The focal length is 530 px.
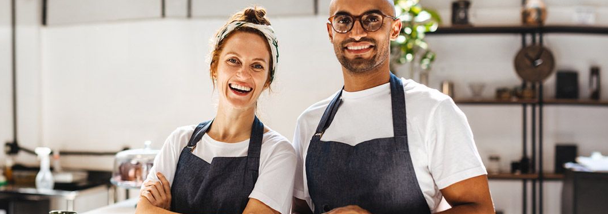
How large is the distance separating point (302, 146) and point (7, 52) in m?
4.19

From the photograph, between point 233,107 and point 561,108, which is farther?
point 561,108

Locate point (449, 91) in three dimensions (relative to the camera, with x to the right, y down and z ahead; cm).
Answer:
(139, -15, 511)

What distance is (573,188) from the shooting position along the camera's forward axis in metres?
4.58

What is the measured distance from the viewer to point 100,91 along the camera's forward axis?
5079mm

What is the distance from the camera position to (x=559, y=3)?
5.36m

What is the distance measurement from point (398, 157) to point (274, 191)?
0.43 metres

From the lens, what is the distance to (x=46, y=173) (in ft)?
14.9

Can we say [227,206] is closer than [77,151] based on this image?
Yes

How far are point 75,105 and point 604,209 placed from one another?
487 centimetres

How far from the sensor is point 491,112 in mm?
5437

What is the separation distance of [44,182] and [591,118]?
5173 millimetres

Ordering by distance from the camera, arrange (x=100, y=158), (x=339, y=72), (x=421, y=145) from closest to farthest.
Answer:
(x=421, y=145), (x=339, y=72), (x=100, y=158)

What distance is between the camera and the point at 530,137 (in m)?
5.39

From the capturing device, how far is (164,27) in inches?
191

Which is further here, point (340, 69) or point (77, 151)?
point (77, 151)

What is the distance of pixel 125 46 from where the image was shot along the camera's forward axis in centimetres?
500

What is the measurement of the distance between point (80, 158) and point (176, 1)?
1.82 metres

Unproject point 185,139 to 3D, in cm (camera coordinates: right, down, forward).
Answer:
(-45, 12, 202)

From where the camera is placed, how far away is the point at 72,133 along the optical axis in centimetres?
520

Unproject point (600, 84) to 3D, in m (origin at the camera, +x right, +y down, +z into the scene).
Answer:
(2.99, -0.23, 5.39)

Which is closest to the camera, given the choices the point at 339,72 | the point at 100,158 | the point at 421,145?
the point at 421,145

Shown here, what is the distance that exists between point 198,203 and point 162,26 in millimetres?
3301
